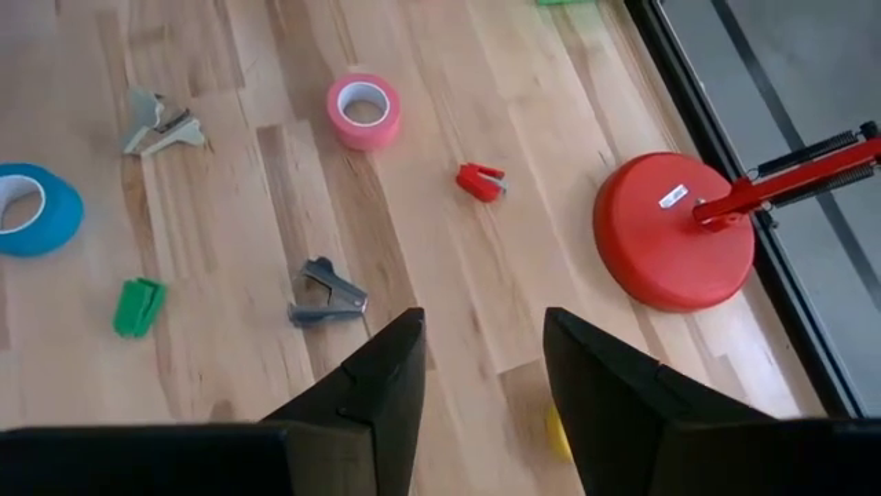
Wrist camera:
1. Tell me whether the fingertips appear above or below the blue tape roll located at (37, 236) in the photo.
Below
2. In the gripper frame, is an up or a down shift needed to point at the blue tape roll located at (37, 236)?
Down
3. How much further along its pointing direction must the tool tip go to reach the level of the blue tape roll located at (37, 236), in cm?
18.8 cm
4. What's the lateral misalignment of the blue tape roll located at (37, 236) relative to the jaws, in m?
Left: 0.292 m
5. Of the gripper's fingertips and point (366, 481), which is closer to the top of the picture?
The gripper's fingertips
